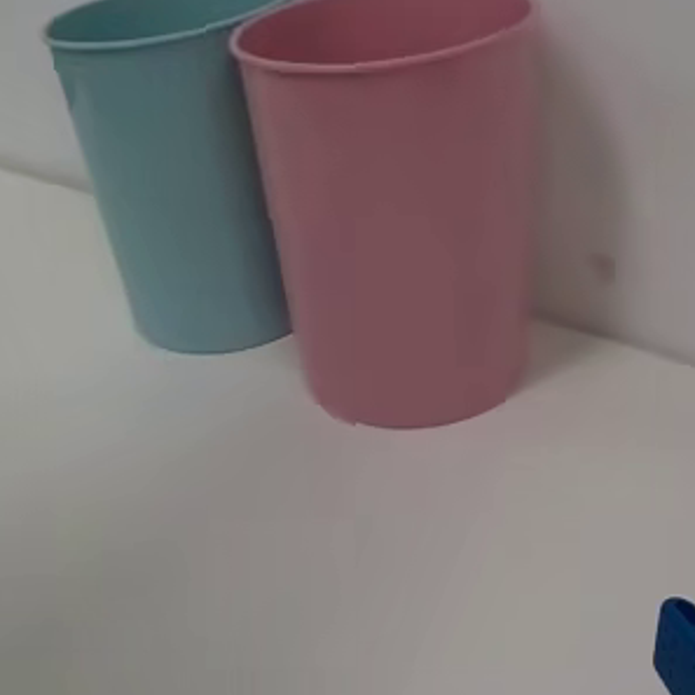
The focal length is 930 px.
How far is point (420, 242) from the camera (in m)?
0.480
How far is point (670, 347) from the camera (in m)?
0.578
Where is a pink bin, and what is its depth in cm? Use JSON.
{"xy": [398, 164], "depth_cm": 45.3}
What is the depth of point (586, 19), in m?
0.506
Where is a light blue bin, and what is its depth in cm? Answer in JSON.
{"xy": [155, 101], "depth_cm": 54.2}
